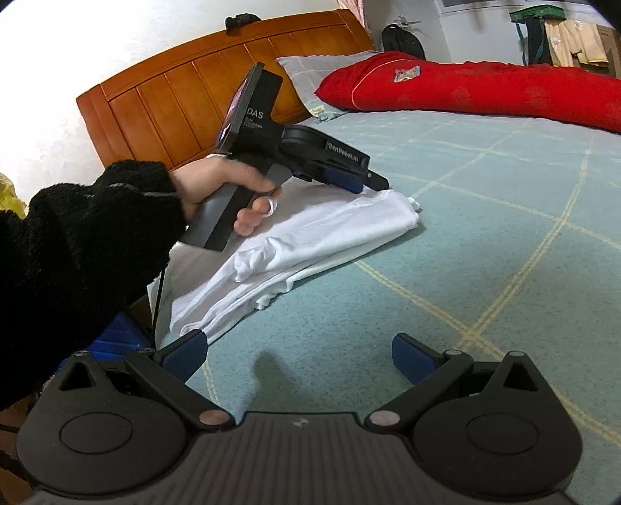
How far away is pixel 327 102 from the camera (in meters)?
1.015

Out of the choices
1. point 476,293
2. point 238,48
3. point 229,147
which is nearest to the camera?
point 476,293

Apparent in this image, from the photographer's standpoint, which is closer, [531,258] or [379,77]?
[531,258]

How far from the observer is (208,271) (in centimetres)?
28.1

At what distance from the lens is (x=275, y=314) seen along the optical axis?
0.708ft

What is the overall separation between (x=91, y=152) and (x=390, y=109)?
1134 millimetres

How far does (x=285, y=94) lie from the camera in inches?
43.80

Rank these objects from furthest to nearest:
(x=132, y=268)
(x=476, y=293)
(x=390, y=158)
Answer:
(x=390, y=158) → (x=132, y=268) → (x=476, y=293)

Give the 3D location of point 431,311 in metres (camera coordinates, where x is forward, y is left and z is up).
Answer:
(0.167, -0.080, -0.027)

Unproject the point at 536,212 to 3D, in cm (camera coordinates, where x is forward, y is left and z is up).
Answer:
(19.9, -21.5, 5.2)

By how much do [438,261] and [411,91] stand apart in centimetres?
70.8

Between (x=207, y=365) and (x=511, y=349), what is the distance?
20.2 cm

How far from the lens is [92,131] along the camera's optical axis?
31.27 inches

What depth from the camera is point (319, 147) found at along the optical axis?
9.49 inches

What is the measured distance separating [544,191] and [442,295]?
19.6cm

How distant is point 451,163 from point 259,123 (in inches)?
10.25

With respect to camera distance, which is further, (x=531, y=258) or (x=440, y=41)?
(x=440, y=41)

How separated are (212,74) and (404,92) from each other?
0.778 m

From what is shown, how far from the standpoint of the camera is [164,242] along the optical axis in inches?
9.20

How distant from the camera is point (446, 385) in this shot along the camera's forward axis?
6.5 cm

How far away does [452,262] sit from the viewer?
19.4 centimetres

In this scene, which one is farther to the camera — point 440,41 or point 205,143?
point 440,41

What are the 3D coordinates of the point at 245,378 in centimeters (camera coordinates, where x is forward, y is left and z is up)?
(17.8, 3.7, -7.2)
